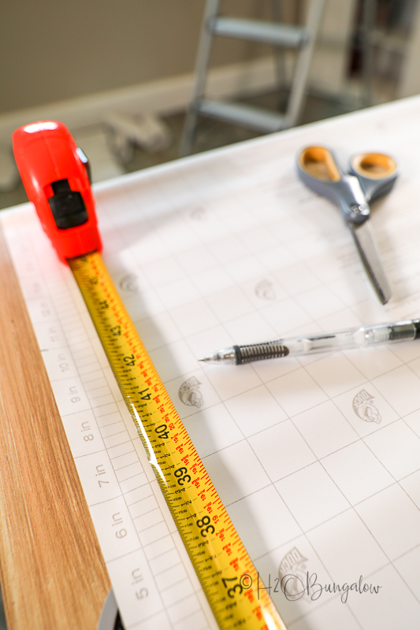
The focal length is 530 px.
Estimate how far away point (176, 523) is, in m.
0.28
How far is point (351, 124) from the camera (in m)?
0.53
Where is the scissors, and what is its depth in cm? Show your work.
Position in the image: (354, 198)
Edges: (322, 146), (390, 296)
Apparent size = sqrt((390 - 322)**2 + (296 - 146)**2) = 165 px
Actual size ~ 13.7 cm
Depth = focal length * actual size / apparent size = 530 * 13.7 / 165 = 44.0 cm
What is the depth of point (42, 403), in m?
0.33
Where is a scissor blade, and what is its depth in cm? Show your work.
Position in the image: (370, 260)
Edges: (356, 224), (386, 302)
Apparent size = sqrt((386 - 356)**2 + (302 - 224)**2) = 84 px
Actual size ~ 6.1 cm
Depth = focal length * actual size / apparent size = 530 * 6.1 / 84 = 38.5 cm
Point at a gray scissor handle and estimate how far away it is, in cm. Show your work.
Position in the image: (333, 183)
Edges: (302, 150), (367, 218)
Apparent size = sqrt((367 - 302)**2 + (218 - 150)**2) = 94 px
Actual size ~ 8.0 cm
Depth = focal length * actual size / apparent size = 530 * 8.0 / 94 = 45.1 cm
